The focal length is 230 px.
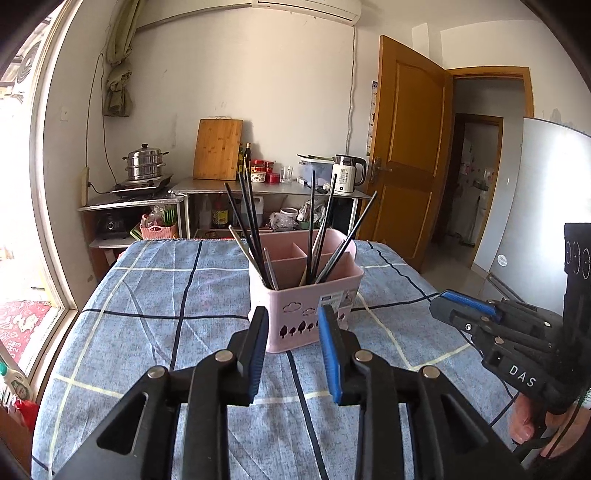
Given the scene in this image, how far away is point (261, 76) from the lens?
122.3 centimetres

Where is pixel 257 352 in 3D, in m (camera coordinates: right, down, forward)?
(-0.014, 0.040, 0.086)

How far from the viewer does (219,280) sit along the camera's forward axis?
424 millimetres

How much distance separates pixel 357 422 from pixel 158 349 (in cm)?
27.6

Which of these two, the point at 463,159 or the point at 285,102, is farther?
the point at 463,159

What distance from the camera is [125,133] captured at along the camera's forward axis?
1.13m

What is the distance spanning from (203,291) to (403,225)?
1.63 m

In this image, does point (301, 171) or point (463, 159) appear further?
point (463, 159)

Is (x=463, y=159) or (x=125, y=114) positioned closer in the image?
(x=125, y=114)

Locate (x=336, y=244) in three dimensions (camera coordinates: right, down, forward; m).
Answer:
(0.069, -0.015, 0.353)

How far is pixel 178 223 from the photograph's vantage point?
1128mm

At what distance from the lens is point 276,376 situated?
257 mm

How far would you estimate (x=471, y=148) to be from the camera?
238.7cm

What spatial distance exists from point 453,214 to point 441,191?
175.4 cm

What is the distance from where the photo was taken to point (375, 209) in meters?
1.50

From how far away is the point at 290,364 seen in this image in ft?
0.91

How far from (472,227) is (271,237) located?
417.7cm
